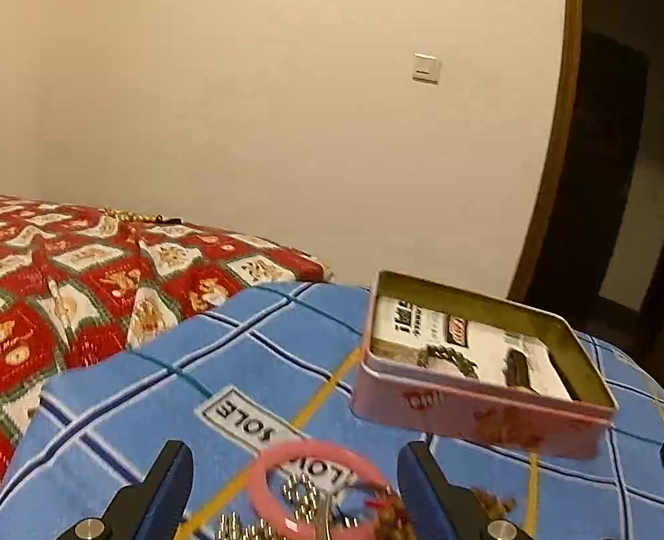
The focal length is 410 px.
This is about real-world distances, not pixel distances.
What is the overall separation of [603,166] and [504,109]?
1865 mm

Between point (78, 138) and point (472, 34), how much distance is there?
1.743 meters

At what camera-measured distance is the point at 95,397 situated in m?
0.189

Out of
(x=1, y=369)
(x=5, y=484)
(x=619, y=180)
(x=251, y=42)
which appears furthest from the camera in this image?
(x=619, y=180)

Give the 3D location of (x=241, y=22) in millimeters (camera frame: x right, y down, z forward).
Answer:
(-308, -956, 1321)

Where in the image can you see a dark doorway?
[621, 152]

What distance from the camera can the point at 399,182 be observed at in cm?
136.5

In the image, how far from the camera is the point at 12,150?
1.626 metres

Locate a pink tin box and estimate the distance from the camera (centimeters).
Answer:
[482,414], 24.0 centimeters

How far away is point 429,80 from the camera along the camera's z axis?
48.81 inches

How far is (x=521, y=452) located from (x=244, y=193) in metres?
1.422

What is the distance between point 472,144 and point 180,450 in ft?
4.456

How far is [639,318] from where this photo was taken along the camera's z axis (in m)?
2.607

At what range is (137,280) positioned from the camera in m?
0.386

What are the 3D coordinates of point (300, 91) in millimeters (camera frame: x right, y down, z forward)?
(-97, -639, 1356)

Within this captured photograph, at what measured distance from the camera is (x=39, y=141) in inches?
67.21

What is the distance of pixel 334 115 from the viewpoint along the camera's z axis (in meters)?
1.356

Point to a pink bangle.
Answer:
[323,497]

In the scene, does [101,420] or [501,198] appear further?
[501,198]

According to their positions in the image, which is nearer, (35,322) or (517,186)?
(35,322)
